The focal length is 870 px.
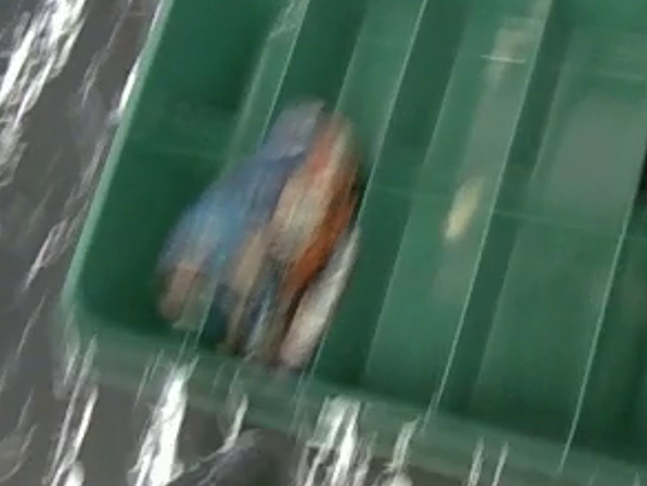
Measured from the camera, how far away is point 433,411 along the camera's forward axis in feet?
1.302

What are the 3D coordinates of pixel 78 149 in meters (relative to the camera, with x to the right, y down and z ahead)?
(-0.142, -0.053, 0.554)

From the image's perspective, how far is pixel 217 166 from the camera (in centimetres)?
47.8

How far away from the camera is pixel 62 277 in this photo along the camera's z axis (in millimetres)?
531

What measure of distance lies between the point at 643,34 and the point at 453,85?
10.2 centimetres

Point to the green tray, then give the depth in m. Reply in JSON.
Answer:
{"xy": [429, 418], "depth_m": 0.378}

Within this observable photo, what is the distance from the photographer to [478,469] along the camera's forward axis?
1.360ft

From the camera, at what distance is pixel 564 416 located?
15.85 inches

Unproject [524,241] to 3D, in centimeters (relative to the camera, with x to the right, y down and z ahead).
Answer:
(10.2, -0.1, 43.5)

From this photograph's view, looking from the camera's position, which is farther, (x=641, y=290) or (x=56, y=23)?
(x=56, y=23)

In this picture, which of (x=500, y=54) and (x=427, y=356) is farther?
(x=500, y=54)

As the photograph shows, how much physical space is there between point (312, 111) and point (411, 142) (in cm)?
7.6

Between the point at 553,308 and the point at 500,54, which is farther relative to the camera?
the point at 500,54

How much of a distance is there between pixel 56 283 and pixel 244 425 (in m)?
0.146

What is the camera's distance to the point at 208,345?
1.341 ft

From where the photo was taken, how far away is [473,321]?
421 mm

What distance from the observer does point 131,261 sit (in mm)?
450

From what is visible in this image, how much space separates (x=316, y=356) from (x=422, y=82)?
154 mm
